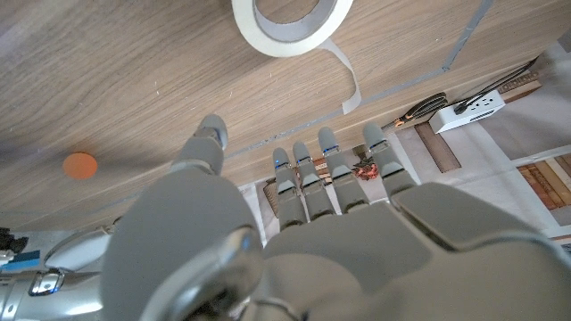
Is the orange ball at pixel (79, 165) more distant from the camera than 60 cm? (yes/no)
No
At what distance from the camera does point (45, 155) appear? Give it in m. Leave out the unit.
0.33
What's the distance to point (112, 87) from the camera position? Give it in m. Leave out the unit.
0.25
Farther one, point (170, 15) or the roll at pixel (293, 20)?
roll at pixel (293, 20)
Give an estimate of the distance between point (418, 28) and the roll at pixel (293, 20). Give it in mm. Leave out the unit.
190
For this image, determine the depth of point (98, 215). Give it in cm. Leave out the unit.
69
